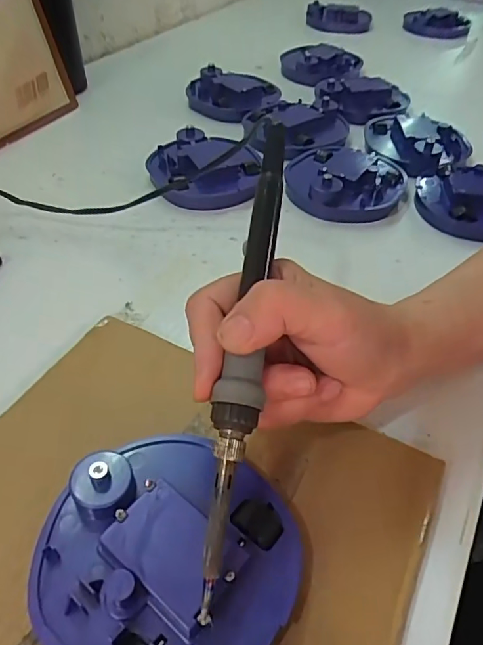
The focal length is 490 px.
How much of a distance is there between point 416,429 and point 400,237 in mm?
193

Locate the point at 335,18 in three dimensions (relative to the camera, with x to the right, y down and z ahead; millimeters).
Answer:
(159, -514, 831)

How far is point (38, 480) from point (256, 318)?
15.1cm

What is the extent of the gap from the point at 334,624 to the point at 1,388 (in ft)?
0.742

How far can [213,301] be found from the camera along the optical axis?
21.8cm

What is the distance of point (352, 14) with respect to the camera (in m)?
0.820

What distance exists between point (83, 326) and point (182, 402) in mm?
94

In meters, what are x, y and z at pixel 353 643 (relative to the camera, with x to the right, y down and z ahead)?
(0.047, 0.133, 0.205)

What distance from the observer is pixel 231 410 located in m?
0.196

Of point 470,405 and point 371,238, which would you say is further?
point 371,238

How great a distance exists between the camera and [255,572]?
0.209 meters

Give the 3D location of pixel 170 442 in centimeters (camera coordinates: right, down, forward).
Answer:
(-3.6, 6.1, 25.0)

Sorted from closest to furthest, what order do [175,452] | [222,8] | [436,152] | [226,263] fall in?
[175,452] < [226,263] < [436,152] < [222,8]

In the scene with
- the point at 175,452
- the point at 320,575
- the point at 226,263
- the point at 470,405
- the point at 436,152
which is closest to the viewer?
the point at 320,575

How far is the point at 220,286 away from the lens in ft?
0.747

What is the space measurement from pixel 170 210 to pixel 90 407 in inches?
8.10

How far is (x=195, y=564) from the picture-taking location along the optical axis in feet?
0.650

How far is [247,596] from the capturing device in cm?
20.2

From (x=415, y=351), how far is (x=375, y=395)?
2.9cm

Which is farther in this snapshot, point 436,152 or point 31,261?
point 436,152

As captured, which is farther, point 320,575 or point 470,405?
point 470,405

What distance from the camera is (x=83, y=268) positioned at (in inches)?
14.70

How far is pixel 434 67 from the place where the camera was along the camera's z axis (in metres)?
0.754
